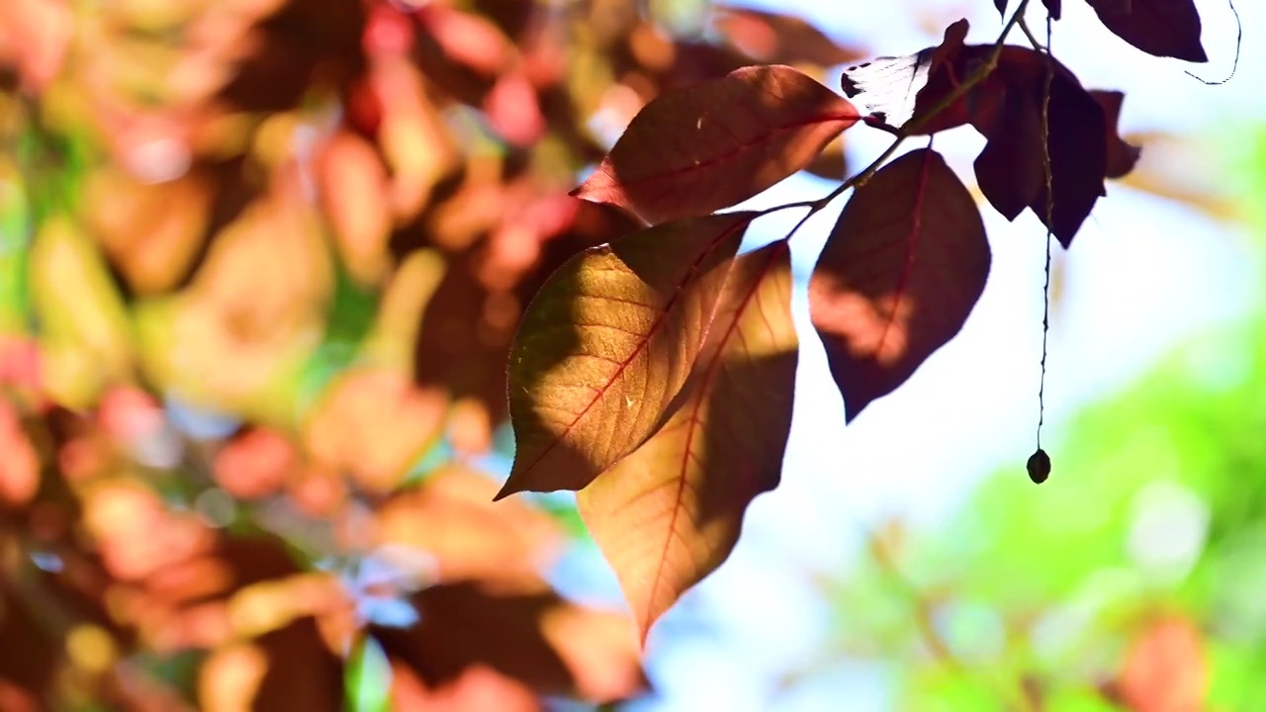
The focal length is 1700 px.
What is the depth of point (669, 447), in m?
0.316
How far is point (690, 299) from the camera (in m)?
0.279
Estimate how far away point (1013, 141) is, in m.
0.293
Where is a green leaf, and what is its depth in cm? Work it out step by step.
Pixel: (613, 347)
Edges: (501, 496), (709, 216)
Size in pixels = √((709 − 501)² + (496 − 216)²) = 349 px
Physical size ≈ 5.6 cm
Distance from the camera = focal length × physical size / size in pixels = 1700 × 5.6 / 349 = 27.3 cm
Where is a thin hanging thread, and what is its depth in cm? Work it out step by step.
Pixel: (1048, 241)
Edges: (1040, 446), (1048, 13)
Size in pixels = √((1048 − 1040)² + (446 − 13)²) = 433 px
Physical size ≈ 8.1 cm
Distance from the camera = focal length × physical size / size in pixels = 1700 × 8.1 / 433 = 31.8 cm
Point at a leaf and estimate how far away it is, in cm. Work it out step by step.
Pixel: (705, 446)
Edges: (641, 632), (789, 252)
Size in pixels = √((789 − 641)² + (632 − 252)²) = 408 px
Physical size ≈ 7.5 cm
Distance from the camera = focal length × physical size / size in pixels = 1700 × 7.5 / 408 = 31.2 cm
